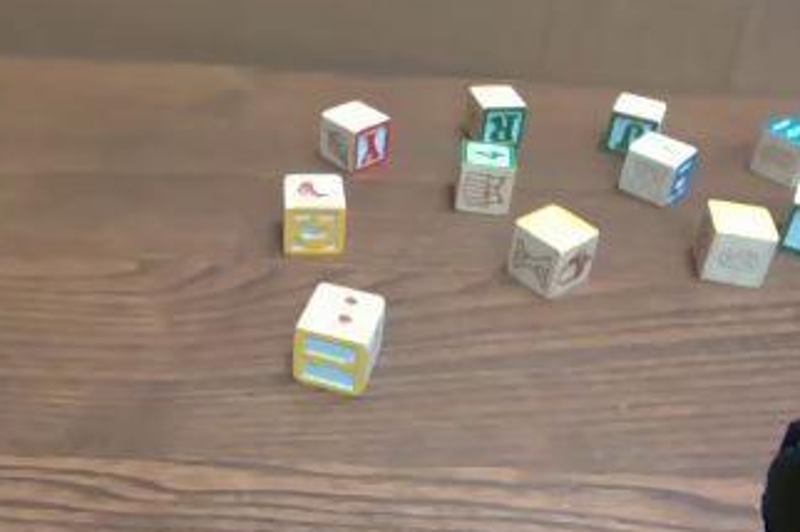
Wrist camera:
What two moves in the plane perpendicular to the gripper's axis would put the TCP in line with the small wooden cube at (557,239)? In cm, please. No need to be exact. To line the gripper up with the small wooden cube at (557,239) in its own frame, it should move 11 centimetres right and 12 centimetres down.
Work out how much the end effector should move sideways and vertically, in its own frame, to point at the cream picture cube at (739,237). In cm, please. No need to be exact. The gripper should go 20 centimetres right and 13 centimetres down.
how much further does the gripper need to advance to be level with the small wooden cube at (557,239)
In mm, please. Something like 261 millimetres.
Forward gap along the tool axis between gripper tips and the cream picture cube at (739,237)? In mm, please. It's 273 millimetres.
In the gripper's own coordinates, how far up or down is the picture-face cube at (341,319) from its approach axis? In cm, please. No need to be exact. In the gripper's frame, the vertical correction needed to align with the picture-face cube at (341,319) is 12 centimetres down.
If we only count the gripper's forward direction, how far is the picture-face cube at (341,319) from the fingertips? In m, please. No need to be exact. Close to 0.20 metres.
